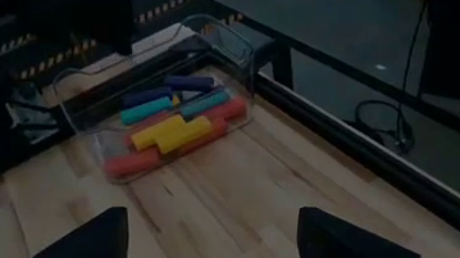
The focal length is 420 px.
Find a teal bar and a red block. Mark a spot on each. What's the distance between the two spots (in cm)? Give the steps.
Teal bar: at (149, 108), depth ≈ 61.6 cm
Red block: at (140, 162), depth ≈ 56.2 cm
Gap in the image plane ≈ 7.8 cm
Depth gap = 61.6 - 56.2 = 5.4 cm
Total distance = √(gap in the image plane² + depth gap²) = √(7.8² + 5.4²) = 9.5 cm
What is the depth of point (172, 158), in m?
0.574
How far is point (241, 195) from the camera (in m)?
0.503
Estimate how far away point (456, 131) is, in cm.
158.5
